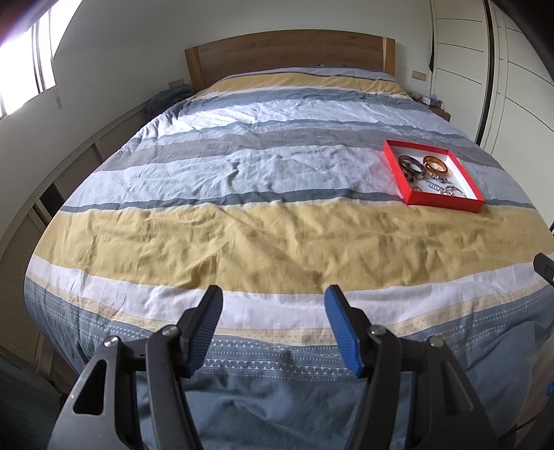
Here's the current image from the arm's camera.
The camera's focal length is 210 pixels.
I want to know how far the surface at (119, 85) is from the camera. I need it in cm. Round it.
106 cm.
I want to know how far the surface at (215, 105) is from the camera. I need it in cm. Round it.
101 cm.
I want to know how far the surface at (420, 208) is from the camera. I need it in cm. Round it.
32 cm.
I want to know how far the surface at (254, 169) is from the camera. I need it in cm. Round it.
44 cm.
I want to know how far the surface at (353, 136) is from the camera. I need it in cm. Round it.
53 cm.
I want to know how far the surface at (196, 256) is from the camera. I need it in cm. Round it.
30 cm.
